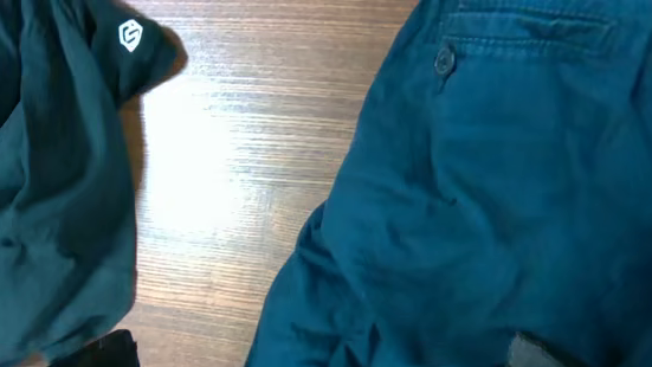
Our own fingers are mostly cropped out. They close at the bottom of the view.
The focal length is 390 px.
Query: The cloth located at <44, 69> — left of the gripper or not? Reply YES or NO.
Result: YES
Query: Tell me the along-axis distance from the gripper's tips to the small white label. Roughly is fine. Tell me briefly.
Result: About 212 mm, forward only.
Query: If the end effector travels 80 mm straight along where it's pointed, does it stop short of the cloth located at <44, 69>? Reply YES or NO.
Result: YES
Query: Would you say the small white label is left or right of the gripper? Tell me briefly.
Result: Hmm, left.
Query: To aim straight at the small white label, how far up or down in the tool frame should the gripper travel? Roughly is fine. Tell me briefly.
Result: Approximately 70 mm up.
